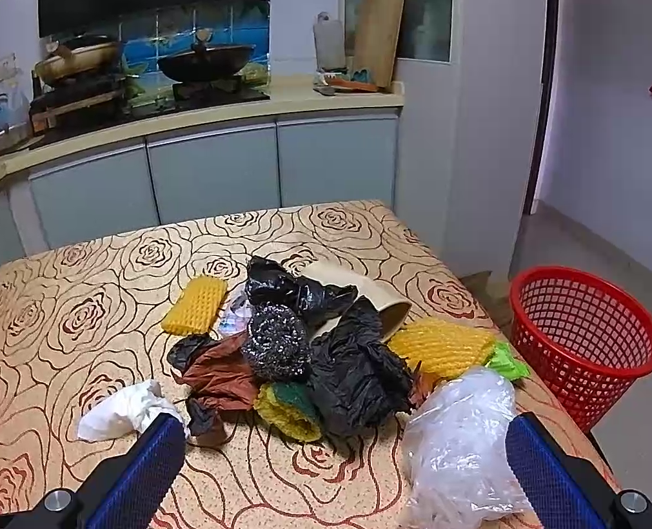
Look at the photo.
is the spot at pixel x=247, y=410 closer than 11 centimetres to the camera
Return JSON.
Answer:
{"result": false}
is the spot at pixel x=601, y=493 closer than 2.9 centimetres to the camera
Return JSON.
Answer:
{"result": false}
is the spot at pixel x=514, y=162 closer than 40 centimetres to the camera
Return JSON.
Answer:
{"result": false}
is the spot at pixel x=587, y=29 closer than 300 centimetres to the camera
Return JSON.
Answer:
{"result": true}
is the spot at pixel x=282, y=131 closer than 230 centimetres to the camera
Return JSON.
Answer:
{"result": true}
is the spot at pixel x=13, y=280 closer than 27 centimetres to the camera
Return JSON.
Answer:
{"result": false}
